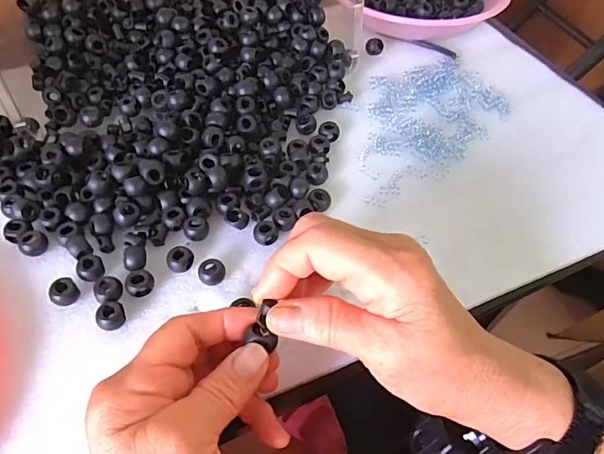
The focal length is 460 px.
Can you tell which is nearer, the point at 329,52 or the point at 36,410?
the point at 36,410

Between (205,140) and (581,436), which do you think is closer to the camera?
(581,436)

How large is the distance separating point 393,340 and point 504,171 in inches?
9.73

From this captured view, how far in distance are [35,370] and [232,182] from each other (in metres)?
0.175

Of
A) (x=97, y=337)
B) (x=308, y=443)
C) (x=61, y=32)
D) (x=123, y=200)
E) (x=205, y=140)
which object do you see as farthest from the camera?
(x=308, y=443)

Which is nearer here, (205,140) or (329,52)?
(205,140)

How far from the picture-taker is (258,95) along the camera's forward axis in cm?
39.4

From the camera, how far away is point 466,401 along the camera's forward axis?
20.8 cm

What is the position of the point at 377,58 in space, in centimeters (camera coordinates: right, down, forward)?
(7.5, -16.7, 45.4)

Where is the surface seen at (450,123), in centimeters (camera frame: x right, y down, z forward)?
(13.0, -9.1, 40.0)

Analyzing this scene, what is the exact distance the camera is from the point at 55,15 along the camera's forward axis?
0.403 meters

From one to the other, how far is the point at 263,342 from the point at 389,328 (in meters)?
0.069

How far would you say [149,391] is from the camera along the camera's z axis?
0.201m

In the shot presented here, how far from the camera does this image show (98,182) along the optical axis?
12.83 inches

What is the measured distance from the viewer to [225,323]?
23.8 centimetres

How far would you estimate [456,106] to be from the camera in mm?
415

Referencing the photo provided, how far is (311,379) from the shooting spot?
0.277 m

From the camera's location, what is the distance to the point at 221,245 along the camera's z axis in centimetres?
32.4

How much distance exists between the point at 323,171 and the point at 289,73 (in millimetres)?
111

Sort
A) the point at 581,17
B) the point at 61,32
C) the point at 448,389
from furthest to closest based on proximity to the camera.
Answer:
the point at 581,17 > the point at 61,32 > the point at 448,389

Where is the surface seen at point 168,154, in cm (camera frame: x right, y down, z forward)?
(-9.9, -5.4, 34.0)

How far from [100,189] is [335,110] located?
0.684 ft

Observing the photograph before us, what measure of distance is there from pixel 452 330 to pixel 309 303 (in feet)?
0.223
